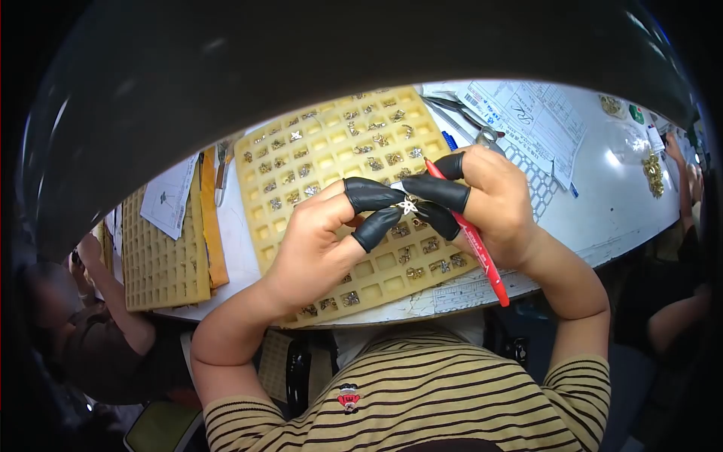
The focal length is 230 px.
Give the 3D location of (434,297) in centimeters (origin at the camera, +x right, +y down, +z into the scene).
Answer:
(7.8, 7.9, 24.5)

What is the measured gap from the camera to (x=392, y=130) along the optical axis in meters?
0.256

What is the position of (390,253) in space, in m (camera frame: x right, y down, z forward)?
(0.026, 0.029, 0.243)

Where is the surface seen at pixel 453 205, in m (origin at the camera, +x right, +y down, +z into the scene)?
(0.054, -0.013, 0.135)

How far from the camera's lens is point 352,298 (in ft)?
0.801

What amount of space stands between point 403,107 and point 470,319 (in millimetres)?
470

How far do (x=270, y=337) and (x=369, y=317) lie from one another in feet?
1.706

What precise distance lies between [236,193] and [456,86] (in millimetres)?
331

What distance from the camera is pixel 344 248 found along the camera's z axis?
0.159m

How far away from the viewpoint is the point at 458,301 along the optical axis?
24.1cm

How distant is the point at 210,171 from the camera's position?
0.276 m

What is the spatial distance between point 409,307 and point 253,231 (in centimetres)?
20.3

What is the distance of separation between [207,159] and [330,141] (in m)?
0.186

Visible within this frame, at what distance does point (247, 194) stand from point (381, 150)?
0.573ft

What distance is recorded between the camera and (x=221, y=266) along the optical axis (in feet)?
0.836

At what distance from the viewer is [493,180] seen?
0.132 meters

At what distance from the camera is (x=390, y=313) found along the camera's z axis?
0.812 feet

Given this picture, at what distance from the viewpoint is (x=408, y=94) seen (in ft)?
0.871
